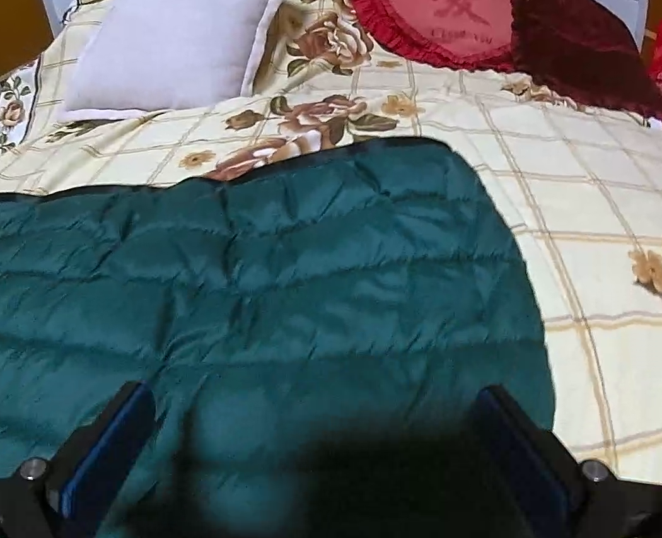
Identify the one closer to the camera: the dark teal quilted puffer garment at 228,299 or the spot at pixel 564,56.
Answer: The dark teal quilted puffer garment at 228,299.
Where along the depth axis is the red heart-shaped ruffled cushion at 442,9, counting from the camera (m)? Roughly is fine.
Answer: 0.69 m.
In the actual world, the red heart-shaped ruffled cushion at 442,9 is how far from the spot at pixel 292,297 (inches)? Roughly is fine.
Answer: 33 in.
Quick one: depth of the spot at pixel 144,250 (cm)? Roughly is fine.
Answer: 19 cm.
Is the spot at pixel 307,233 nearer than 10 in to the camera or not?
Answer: Yes.
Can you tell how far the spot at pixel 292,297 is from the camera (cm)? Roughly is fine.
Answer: 17 cm.
